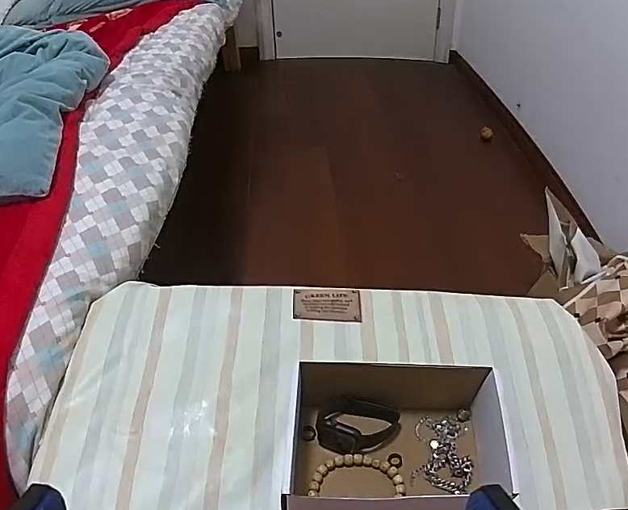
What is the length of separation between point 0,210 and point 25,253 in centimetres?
13.8

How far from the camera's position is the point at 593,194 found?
4.221 ft

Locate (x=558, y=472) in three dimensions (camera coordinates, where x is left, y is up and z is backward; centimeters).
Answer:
(-24.4, -19.7, -40.3)

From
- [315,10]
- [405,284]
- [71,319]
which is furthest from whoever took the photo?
[315,10]

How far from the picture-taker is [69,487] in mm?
378

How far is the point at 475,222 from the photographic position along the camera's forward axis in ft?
4.614

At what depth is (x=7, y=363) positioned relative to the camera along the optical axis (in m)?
0.428

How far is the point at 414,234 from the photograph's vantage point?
1.355 metres

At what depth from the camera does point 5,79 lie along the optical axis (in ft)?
2.616

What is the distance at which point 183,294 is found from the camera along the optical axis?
1.820 ft

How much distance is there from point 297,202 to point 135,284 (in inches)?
35.63

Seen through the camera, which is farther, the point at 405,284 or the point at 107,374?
the point at 405,284

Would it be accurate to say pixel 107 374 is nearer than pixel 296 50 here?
Yes

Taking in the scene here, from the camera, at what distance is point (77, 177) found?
27.26 inches

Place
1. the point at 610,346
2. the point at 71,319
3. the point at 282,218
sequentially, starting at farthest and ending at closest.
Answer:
the point at 282,218
the point at 610,346
the point at 71,319

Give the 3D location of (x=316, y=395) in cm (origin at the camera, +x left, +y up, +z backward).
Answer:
(-0.3, -12.8, -44.1)

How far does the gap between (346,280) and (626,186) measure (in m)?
0.802

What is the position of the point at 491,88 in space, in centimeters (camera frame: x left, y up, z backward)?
(-76.5, 73.6, -195.7)

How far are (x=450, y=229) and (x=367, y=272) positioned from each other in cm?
30.9

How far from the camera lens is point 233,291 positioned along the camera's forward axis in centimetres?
56.1

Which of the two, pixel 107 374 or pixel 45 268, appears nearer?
pixel 107 374

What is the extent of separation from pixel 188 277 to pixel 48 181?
604 mm

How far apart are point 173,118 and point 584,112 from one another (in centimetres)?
114.8
